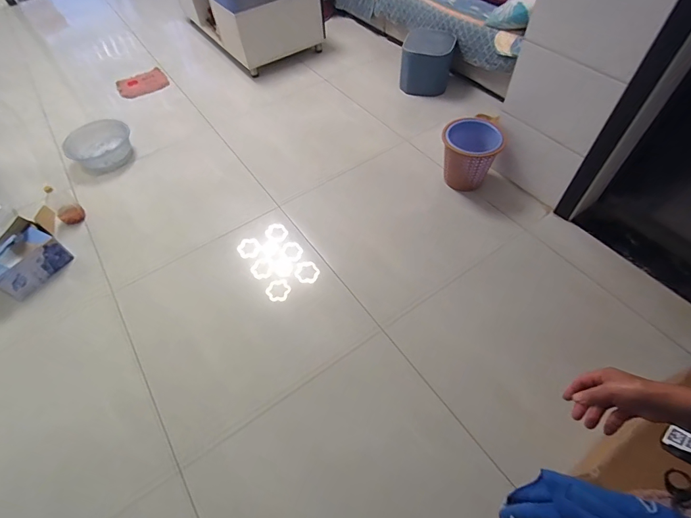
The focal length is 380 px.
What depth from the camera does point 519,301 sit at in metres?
1.48

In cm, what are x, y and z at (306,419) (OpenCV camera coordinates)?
(-13.8, 56.3, 131.7)

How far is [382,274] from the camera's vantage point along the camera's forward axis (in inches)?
60.54

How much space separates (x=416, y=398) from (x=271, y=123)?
1.86 m

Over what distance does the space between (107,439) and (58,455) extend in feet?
0.57

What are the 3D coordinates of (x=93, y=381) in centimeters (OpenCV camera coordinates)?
(-93.0, 45.2, 138.8)

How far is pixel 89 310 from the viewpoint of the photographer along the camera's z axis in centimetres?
156.2

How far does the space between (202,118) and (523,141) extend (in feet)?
6.09

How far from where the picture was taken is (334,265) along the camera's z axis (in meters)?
1.55

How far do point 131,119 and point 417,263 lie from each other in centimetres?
192.2

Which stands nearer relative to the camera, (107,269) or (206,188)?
(107,269)

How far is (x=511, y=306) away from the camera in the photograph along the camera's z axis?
4.829 ft

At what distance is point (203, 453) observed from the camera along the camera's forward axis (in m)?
1.22

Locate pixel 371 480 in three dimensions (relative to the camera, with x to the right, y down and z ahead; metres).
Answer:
(0.086, 0.723, 1.229)

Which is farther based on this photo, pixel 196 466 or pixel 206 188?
pixel 206 188

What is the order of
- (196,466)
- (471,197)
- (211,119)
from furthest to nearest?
(211,119) > (471,197) > (196,466)

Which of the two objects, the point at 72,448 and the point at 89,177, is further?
the point at 89,177

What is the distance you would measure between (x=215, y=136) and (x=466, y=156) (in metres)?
1.39

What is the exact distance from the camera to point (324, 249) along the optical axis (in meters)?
1.59

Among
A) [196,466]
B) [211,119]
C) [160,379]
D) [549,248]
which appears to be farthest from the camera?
[211,119]

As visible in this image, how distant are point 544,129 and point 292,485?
5.490ft

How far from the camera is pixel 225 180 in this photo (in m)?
2.08

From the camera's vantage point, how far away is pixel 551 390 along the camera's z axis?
125.8 centimetres
